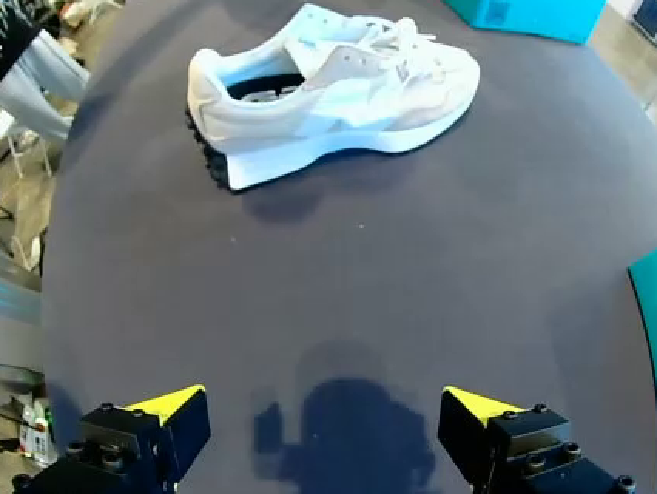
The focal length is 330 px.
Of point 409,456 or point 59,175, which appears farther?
point 59,175

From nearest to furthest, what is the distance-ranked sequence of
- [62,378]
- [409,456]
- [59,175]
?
[409,456] < [62,378] < [59,175]

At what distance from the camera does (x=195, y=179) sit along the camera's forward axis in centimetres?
29.9

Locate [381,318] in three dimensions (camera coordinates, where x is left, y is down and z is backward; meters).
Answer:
(-0.041, 0.055, -0.242)

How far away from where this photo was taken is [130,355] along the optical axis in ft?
0.78

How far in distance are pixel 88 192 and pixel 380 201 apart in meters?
0.33

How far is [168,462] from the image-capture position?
6.6 cm

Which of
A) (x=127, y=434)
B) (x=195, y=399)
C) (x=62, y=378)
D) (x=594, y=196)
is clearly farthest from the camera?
(x=594, y=196)

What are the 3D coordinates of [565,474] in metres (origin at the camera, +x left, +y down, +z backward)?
(-0.058, 0.053, -0.048)

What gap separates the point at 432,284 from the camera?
250mm

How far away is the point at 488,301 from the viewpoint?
242 millimetres

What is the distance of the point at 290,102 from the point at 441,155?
0.521ft

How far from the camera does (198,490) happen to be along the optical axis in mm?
193

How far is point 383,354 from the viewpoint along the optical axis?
0.23 metres

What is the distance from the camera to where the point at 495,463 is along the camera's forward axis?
0.07 metres

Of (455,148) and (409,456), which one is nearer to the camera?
(409,456)

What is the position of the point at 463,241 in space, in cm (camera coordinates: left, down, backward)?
(-11.6, -0.6, -26.3)

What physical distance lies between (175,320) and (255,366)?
0.267 feet

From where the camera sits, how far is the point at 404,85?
25.0 centimetres

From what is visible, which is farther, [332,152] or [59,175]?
[59,175]

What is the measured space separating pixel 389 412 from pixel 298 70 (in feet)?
0.99

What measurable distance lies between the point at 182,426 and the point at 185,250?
0.713 feet

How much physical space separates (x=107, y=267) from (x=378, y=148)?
289mm
